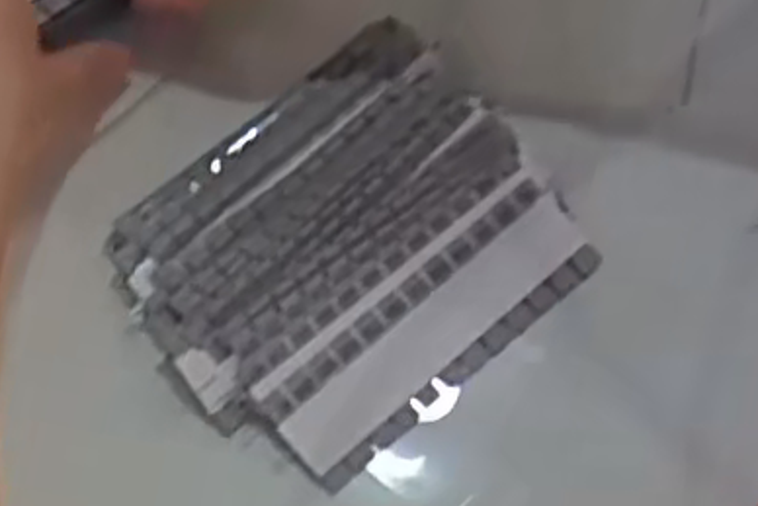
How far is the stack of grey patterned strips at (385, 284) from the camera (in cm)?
45.3
